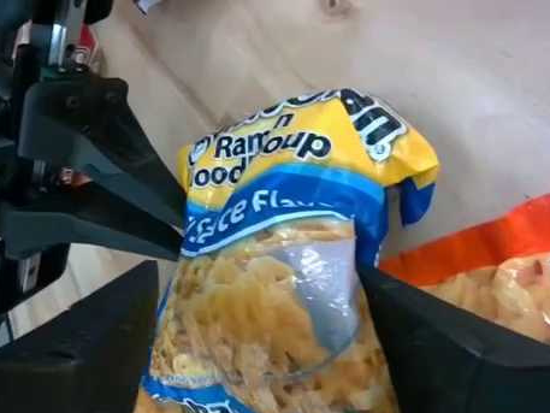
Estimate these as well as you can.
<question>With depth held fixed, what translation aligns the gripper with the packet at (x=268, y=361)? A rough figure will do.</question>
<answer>0 centimeters to the right / 1 centimeter down</answer>
